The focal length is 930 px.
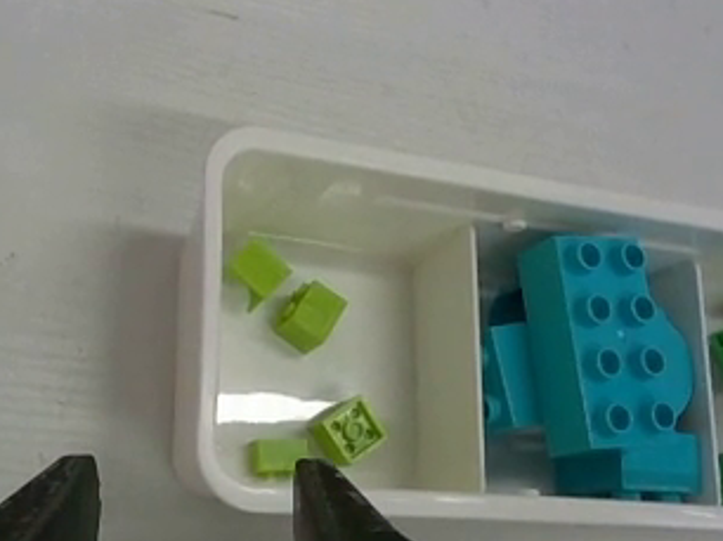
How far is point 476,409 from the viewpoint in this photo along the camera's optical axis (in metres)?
0.271

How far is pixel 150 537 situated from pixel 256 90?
0.502 ft

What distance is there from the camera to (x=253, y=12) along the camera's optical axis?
0.328m

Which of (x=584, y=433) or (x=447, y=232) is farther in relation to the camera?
(x=447, y=232)

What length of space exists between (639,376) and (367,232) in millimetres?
90

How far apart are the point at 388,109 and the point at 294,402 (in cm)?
11.6

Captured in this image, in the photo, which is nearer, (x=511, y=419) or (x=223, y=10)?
(x=511, y=419)

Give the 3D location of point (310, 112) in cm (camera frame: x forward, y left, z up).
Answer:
(32.6, 1.8, 5.4)

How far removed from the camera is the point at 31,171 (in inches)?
10.86

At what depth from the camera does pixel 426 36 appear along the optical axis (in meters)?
0.359

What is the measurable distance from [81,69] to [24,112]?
0.024m

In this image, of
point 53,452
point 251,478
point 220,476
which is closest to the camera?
point 220,476

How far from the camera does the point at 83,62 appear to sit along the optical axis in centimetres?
29.4

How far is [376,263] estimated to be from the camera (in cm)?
31.0

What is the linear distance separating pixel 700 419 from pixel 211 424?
0.174 meters

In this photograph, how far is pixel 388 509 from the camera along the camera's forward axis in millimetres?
225

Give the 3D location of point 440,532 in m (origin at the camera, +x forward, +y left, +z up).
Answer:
(0.300, -0.026, -0.086)

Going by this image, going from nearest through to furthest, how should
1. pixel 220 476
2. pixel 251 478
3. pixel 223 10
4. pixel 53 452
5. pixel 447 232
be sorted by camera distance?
pixel 220 476 < pixel 53 452 < pixel 251 478 < pixel 447 232 < pixel 223 10

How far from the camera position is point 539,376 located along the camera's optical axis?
0.284 metres

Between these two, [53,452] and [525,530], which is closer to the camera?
[53,452]

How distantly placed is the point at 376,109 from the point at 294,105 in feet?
0.105

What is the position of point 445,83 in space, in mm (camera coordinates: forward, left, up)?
(356, -30, 68)

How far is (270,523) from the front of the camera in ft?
0.905
